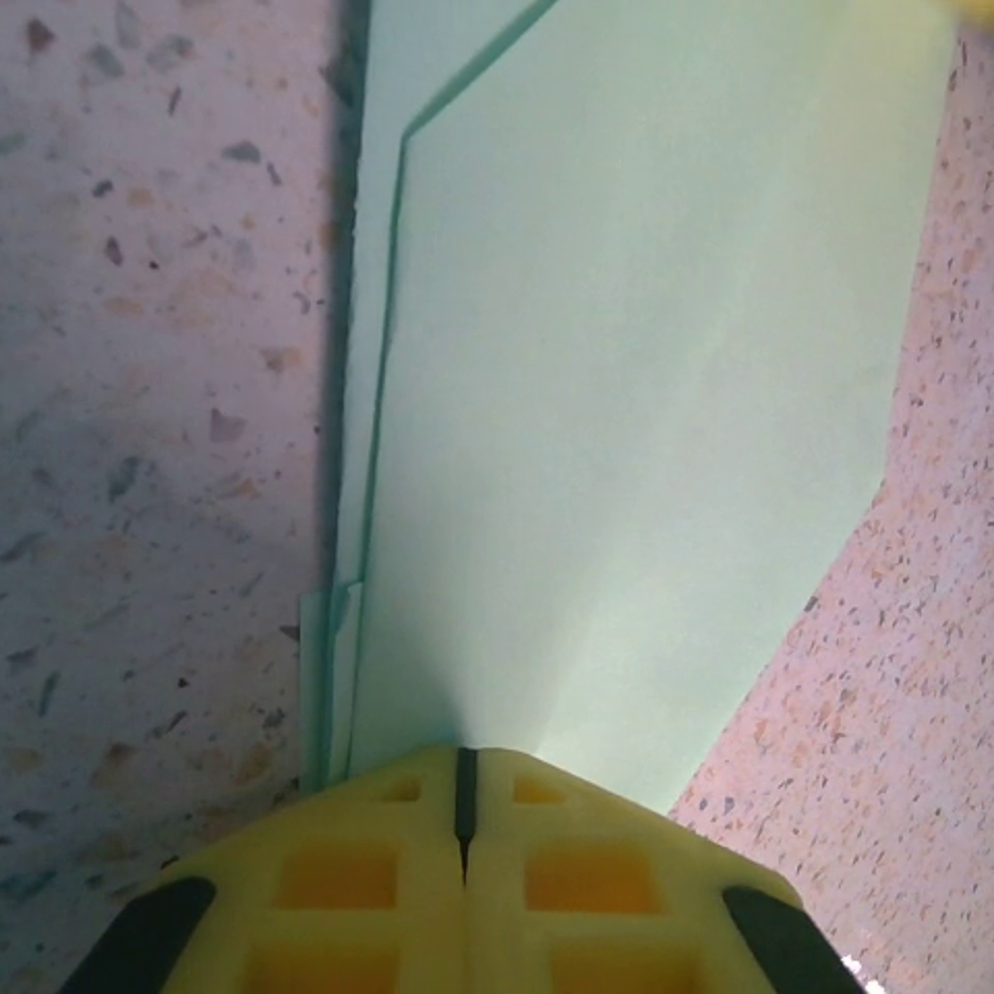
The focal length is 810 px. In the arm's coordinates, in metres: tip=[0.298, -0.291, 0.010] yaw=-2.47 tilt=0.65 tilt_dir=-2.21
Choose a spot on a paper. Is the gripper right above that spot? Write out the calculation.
Paper: pixel (655, 232)
Spot straight below the gripper: (454, 781)
Gap right in the image ≈ 0.026 m
Gap up in the image ≈ 0.061 m
Image right, in the arm's axes = (cos(yaw), sin(yaw)) = (cos(-2.47), sin(-2.47)) = (-0.783, -0.622)
Image up, in the arm's axes = (-sin(yaw), cos(yaw)) = (0.622, -0.783)
Move = gap right × image right + gap up × image up = 0.026 × (-0.783, -0.622) + 0.061 × (0.622, -0.783) = (0.018, -0.064) m
Target = tip + move = (0.298, -0.291) + (0.018, -0.064) = (0.316, -0.355) m
Distance to move = √(0.018² + (-0.064)²) = 0.066 m
Lined up (within 0.02 m)? 0.066 ≥ 0.02, so no
